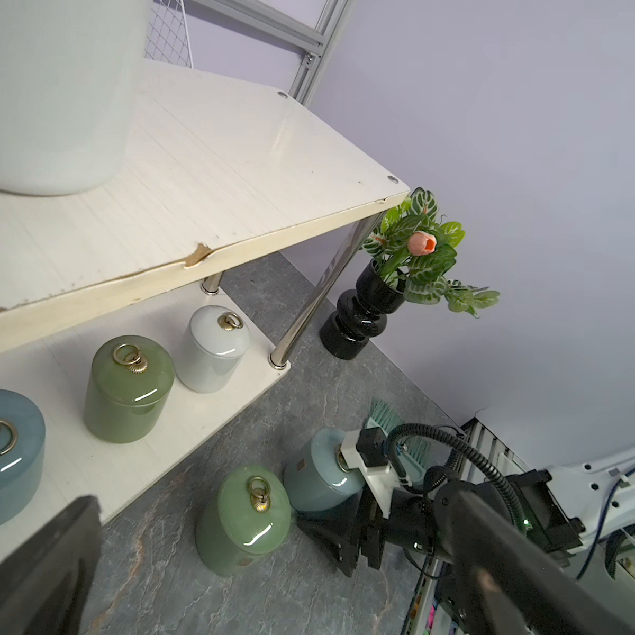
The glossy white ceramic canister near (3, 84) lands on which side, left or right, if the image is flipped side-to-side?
right
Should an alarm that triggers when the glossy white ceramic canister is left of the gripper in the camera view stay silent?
no
